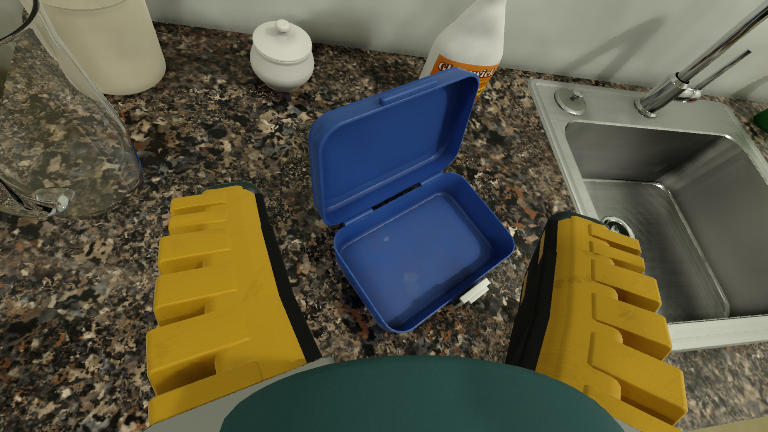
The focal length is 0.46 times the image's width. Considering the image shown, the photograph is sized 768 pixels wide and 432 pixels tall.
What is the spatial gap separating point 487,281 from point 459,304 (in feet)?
0.14

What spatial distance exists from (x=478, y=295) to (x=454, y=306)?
1.21 inches

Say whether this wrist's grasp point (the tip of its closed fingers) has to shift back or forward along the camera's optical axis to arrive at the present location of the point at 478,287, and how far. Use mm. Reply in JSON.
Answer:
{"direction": "forward", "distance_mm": 294}

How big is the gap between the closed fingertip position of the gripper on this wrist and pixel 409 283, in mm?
344

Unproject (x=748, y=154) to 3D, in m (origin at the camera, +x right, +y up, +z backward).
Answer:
(0.772, 0.130, -0.776)

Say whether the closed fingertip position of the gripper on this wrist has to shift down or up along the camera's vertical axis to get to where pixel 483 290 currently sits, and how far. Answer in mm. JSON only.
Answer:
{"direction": "down", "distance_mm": 73}

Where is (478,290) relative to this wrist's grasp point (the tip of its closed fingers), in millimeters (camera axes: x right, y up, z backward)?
(100, -73, -292)

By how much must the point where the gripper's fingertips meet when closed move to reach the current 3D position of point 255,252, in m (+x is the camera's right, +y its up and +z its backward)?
(-0.036, 0.002, 0.033)

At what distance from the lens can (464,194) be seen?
0.51 metres

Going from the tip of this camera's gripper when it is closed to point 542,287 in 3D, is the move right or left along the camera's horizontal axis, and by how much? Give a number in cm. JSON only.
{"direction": "right", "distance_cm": 3.1}

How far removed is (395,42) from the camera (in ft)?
2.07

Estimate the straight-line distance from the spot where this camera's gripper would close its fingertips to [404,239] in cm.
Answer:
36.2

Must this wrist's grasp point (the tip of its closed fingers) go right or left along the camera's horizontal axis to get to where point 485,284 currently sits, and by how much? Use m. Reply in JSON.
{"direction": "right", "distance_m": 0.109}

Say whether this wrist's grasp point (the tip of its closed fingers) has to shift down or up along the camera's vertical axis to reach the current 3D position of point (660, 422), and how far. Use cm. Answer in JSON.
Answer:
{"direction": "down", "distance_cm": 2.3}

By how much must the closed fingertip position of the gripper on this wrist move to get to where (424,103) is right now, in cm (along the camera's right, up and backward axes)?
(4.0, 13.8, -29.9)

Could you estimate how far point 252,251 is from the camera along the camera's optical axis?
0.08 metres

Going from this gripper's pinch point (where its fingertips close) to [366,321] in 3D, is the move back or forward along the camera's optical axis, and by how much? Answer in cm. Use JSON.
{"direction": "forward", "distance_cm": 30.5}

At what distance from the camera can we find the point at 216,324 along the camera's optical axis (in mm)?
66

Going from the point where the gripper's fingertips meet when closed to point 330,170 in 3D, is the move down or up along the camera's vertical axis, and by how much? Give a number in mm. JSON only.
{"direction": "up", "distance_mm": 59}
